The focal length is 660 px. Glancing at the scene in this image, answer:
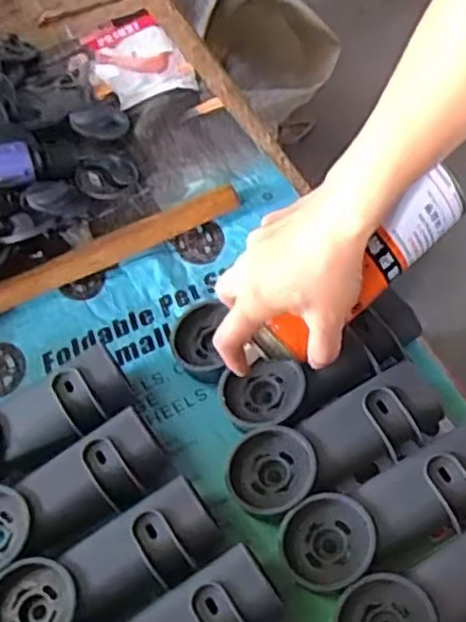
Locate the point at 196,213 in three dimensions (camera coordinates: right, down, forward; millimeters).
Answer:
(-29, -82, 646)

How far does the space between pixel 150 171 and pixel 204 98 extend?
0.12 meters

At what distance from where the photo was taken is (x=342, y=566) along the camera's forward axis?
1.354 ft

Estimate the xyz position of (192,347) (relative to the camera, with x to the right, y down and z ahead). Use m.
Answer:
(-0.031, 0.034, 0.556)

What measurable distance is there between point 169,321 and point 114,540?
213 mm

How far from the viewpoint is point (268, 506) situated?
0.45 metres

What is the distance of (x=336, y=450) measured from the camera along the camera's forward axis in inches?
18.20

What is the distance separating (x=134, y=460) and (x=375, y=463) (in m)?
0.17

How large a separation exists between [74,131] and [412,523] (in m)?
0.54

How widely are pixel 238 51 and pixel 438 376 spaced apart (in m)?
1.07

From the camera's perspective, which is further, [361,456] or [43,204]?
[43,204]

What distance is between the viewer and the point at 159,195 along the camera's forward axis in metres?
0.70

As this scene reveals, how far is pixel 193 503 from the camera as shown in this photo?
0.45 metres

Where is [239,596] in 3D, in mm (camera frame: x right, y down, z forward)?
(4, 184, 401)

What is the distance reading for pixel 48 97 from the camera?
809mm

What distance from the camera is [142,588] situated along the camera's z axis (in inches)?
17.21

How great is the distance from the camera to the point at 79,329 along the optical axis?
60.7cm

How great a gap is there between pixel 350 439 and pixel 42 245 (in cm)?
35.7

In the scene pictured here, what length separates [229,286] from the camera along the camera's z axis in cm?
46.9
